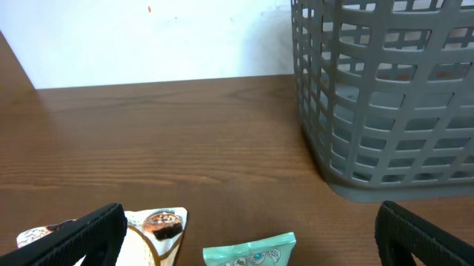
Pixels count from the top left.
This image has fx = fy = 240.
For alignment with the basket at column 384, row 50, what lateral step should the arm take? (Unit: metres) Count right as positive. 0.098
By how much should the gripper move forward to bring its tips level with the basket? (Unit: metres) 0.097
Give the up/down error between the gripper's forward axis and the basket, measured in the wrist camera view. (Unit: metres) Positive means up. 0.052
